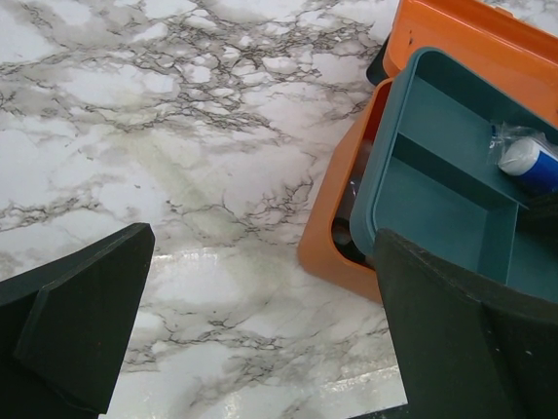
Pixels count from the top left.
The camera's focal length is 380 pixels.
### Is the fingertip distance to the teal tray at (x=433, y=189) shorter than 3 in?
no

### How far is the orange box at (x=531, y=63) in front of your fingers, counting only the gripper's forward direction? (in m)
0.288 m

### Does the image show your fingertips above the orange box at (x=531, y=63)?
no

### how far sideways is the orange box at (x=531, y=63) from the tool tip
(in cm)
right: 28.6 cm

